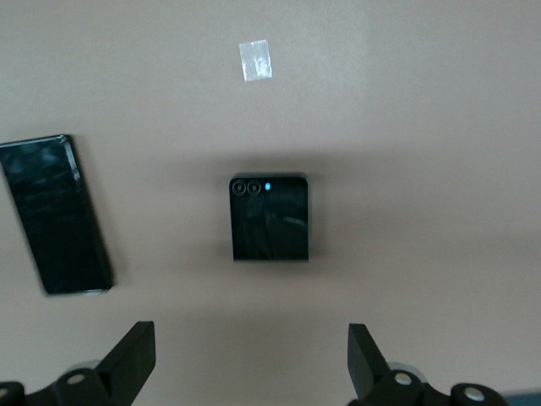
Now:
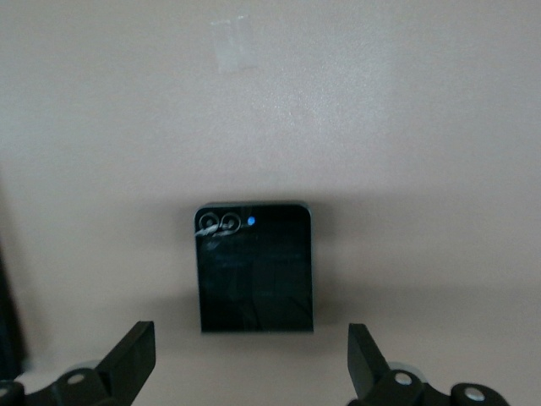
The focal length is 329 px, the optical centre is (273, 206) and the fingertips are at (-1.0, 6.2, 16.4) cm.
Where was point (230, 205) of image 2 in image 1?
[253, 176]
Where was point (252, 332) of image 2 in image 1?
[267, 260]
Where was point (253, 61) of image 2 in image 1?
[269, 73]
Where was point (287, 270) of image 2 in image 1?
[292, 220]
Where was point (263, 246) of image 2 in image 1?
[275, 203]
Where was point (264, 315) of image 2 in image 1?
[276, 248]
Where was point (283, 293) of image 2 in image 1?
[289, 234]
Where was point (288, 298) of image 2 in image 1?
[292, 237]
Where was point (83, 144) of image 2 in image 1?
[147, 127]
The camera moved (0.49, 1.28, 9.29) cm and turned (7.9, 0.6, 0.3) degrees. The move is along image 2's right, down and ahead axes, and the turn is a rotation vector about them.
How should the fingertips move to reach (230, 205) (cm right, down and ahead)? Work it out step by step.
In image 1: (253, 176)
Lens distortion: small
With the camera's turn undone = (253, 176) rotated by (-7.9, -0.6, -0.3) degrees = (250, 222)
Shift in x = 250 - 230 = 20 px
Pixels from centre = 250 - 273 = -23 px
Depth = (focal length * move right - pixels from centre * move ahead) / shift = (329 * 0.49 - (-23) * 9.29) / 20 = (161.21 - (-213.67)) / 20 = 374.88 / 20 = 18.7 cm
Right of the camera = (x - centre x) * depth / focal length = (230 - 273) * 18.7 / 329 = -2.4 cm
Down from the camera = (y - centre y) * depth / focal length = (205 - 206) * 18.7 / 329 = -0.1 cm
Offset = (right, down, depth) - fingertips = (-2.4, -0.1, 18.7) - (-1.0, 6.2, 16.4) = (-1.4, -6.3, 2.3) cm
Would the fingertips close on that exact spot? no
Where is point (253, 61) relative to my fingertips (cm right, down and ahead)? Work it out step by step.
In image 1: (269, 73)
Lens distortion: small
With the camera's turn undone = (269, 73) rotated by (-7.9, -0.6, -0.3) degrees = (265, 123)
Shift in y = 123 - 61 = 62 px
Pixels from centre = 123 - 206 = -83 px
Depth = (focal length * move down - pixels from centre * move ahead) / shift = (329 * 1.28 - (-83) * 9.29) / 62 = (421.12 - (-771.07)) / 62 = 1192.19 / 62 = 19.2 cm
Right of the camera = (x - centre x) * depth / focal length = (253 - 273) * 19.2 / 329 = -1.2 cm
Down from the camera = (y - centre y) * depth / focal length = (61 - 206) * 19.2 / 329 = -8.5 cm
Offset = (right, down, depth) - fingertips = (-1.2, -8.5, 19.2) - (-1.0, 6.2, 16.4) = (-0.2, -14.7, 2.8) cm
Would the fingertips close on that exact spot? no
